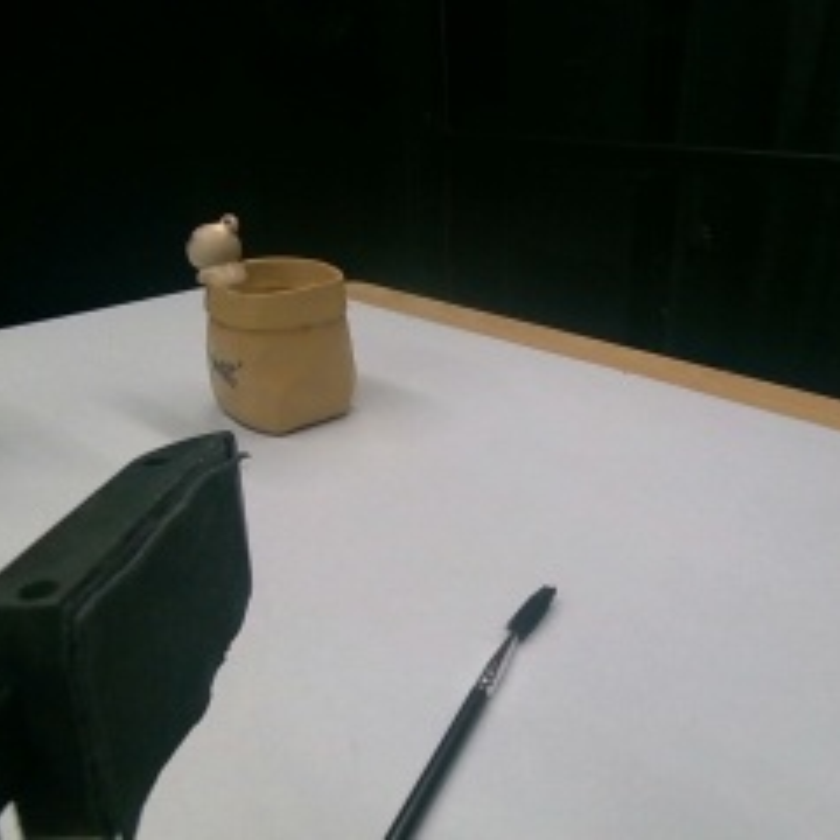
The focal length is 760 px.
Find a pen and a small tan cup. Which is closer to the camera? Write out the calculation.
Pen: pixel (526, 621), depth ≈ 25.8 cm
Small tan cup: pixel (278, 348), depth ≈ 38.2 cm
Compare the depths: 25.8 < 38.2
Closer: pen
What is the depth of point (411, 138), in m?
1.53
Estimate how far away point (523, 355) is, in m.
0.53
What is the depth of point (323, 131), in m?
1.35
